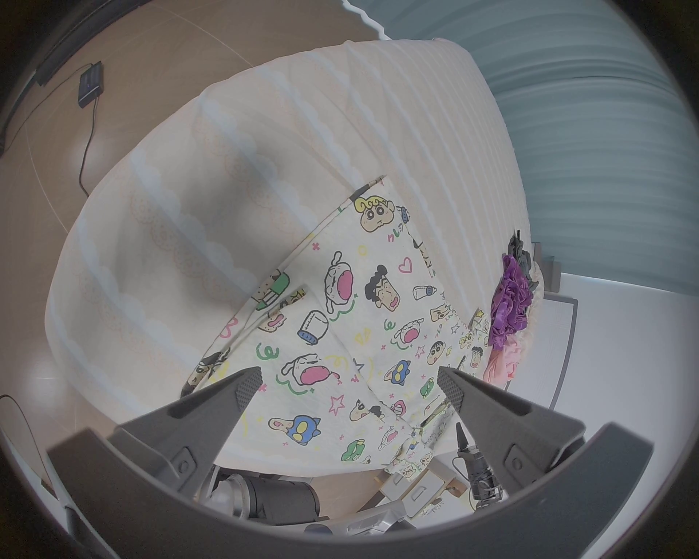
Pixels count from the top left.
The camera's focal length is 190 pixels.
Compare the spot at x=457, y=245 with the spot at x=207, y=139: which one is closer to the camera? Answer: The spot at x=207, y=139.
So how far is the spot at x=202, y=354 from the spot at x=207, y=139? Report lengths in centimetres. Answer: Approximately 17.6 centimetres.
Can you tell me which is farther away, the spot at x=445, y=293 or the spot at x=202, y=354? Answer: The spot at x=445, y=293.
Find the distance between the spot at x=398, y=365 and the camera. Report lengths in centimetres. Answer: Approximately 25.8 centimetres.
So how far is the spot at x=338, y=277 from the spot at x=398, y=365? Report lengths in centimetres. Answer: Approximately 16.8 centimetres.
Could you estimate how far the spot at x=238, y=253 is from the camera? Report lengths in centimetres. Answer: Approximately 13.7 centimetres.
Say the depth of the spot at x=338, y=277. Report lengths in centimetres. Answer: Approximately 18.9 centimetres.
